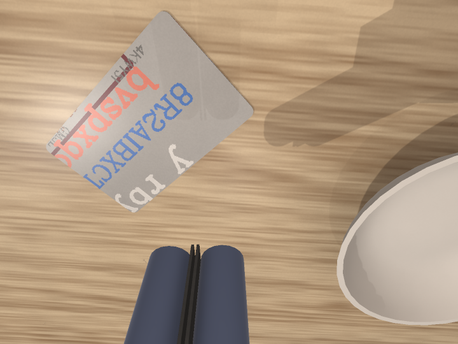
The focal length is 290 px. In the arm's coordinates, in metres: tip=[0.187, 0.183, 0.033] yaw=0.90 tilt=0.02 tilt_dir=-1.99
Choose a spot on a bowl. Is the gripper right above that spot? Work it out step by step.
Bowl: at (406, 248)
Going straight down, the gripper lands at: (209, 169)
Gap right in the image ≈ 0.111 m
Gap up in the image ≈ -0.051 m
Image right, in the arm's axes = (cos(yaw), sin(yaw)) = (cos(0.90), sin(0.90)) = (0.622, 0.783)
Image up, in the arm's axes = (-sin(yaw), cos(yaw)) = (-0.783, 0.622)
Move = gap right * image right + gap up * image up = 0.111 * (0.622, 0.783) + (-0.051) * (-0.783, 0.622) = (0.109, 0.055) m
Goal = tip + move = (0.187, 0.183) + (0.109, 0.055) = (0.296, 0.238) m
Distance to move = sqrt(0.109^2 + 0.055^2) = 0.122 m
Lined up (within 0.02 m)? 0.122 >= 0.02, so no
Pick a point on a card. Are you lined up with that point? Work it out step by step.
Card: at (150, 116)
Going straight down, the gripper lands at: (209, 169)
Gap right in the image ≈ -0.025 m
Gap up in the image ≈ 0.028 m
Image right, in the arm's axes = (cos(yaw), sin(yaw)) = (cos(0.90), sin(0.90)) = (0.622, 0.783)
Image up, in the arm's axes = (-sin(yaw), cos(yaw)) = (-0.783, 0.622)
Move = gap right * image right + gap up * image up = -0.025 * (0.622, 0.783) + 0.028 * (-0.783, 0.622) = (-0.037, -0.002) m
Goal = tip + move = (0.187, 0.183) + (-0.037, -0.002) = (0.150, 0.181) m
Distance to move = sqrt((-0.037)^2 + (-0.002)^2) = 0.037 m
Lined up (within 0.02 m)? 0.037 >= 0.02, so no
